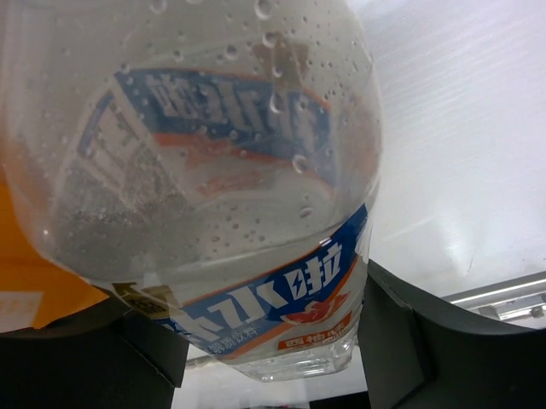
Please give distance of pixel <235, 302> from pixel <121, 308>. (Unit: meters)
Roughly 0.030 m in a straight line.
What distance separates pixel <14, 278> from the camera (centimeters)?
9.5 cm or so.
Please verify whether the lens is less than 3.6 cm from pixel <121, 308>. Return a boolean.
False
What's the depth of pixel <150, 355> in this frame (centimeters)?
That's 8.9 cm.
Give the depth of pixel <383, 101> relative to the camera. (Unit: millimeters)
About 116 mm from the camera.
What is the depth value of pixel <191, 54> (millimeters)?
Somewhere near 87 mm.
